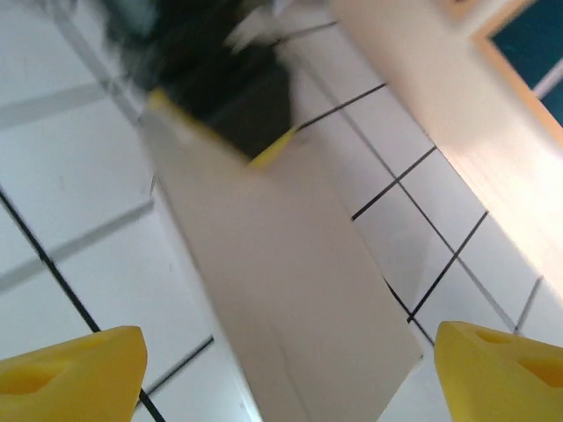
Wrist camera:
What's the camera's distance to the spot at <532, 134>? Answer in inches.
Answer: 13.8
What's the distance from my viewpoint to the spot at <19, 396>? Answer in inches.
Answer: 2.4
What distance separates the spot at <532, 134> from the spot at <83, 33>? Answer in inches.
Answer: 16.9
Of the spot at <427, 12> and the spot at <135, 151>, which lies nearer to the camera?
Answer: spot at <135, 151>
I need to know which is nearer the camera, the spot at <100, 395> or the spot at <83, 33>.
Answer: spot at <100, 395>
